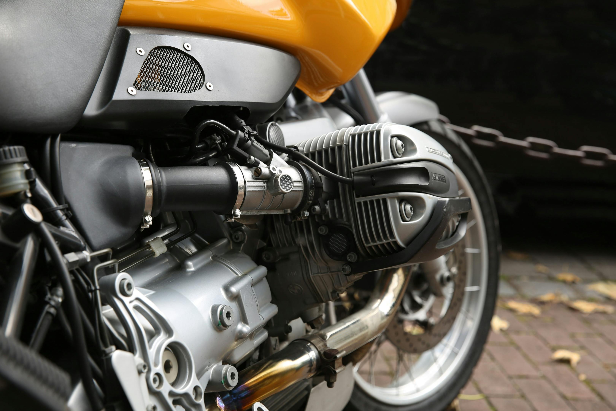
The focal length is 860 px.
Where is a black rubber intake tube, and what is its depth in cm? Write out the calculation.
Location: (194, 188)
Endpoints: (153, 188), (237, 188)
Size in pixels = 237 - 153 = 84 px
Physical size: about 11.2 cm
Depth = focal length * physical size / size in pixels = 860 * 11.2 / 84 = 114.7 cm
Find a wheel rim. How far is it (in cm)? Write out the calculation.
Location: (451, 347)
Endpoints: (393, 404), (480, 208)
Size in pixels = sqrt((480 - 393)^2 + (404 - 208)^2) = 214 px
Physical size: about 47.6 cm
Depth = focal length * physical size / size in pixels = 860 * 47.6 / 214 = 191.3 cm
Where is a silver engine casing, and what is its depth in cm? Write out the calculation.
Location: (199, 309)
Endpoints: (105, 307), (276, 310)
Size in pixels = sqrt((276 - 105)^2 + (310 - 307)^2) = 171 px
Physical size: about 23.6 cm
Depth = focal length * physical size / size in pixels = 860 * 23.6 / 171 = 118.7 cm
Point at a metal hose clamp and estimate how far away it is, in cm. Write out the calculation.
Location: (148, 194)
Endpoints: (144, 159), (148, 227)
Size in pixels = sqrt((148 - 144)^2 + (227 - 159)^2) = 68 px
Physical size: about 8.7 cm
Depth = focal length * physical size / size in pixels = 860 * 8.7 / 68 = 110.0 cm
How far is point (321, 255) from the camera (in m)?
1.328
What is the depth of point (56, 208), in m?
1.018
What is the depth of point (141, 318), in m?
1.078
